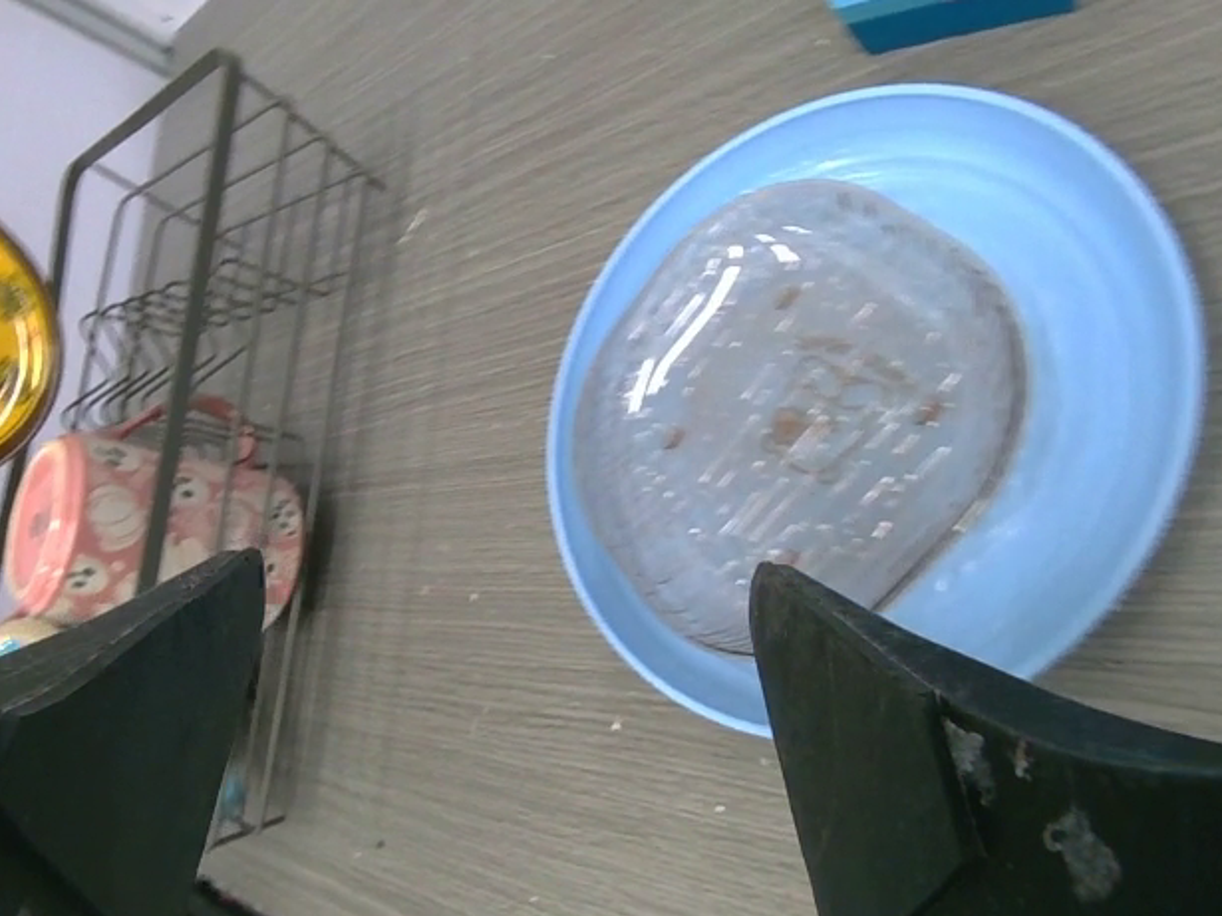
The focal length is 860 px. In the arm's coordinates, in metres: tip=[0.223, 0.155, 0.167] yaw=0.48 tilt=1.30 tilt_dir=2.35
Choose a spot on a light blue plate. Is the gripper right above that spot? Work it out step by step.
Light blue plate: at (966, 153)
Where the gripper would land: (885, 644)
Offset right in the picture ≈ 0.050 m
Offset up in the picture ≈ 0.132 m
Picture right, in the arm's axes = (cos(yaw), sin(yaw)) = (cos(0.48), sin(0.48)) = (0.887, 0.462)
Picture up, in the arm's axes = (-sin(yaw), cos(yaw)) = (-0.462, 0.887)
Move = offset right × picture right + offset up × picture up = 0.050 × (0.887, 0.462) + 0.132 × (-0.462, 0.887) = (-0.017, 0.140) m
Target = tip + move = (0.223, 0.155) + (-0.017, 0.140) = (0.206, 0.295) m
Distance to move = √((-0.017)² + 0.140²) = 0.141 m
Lined up (within 0.02 m)? 0.141 ≥ 0.02, so no
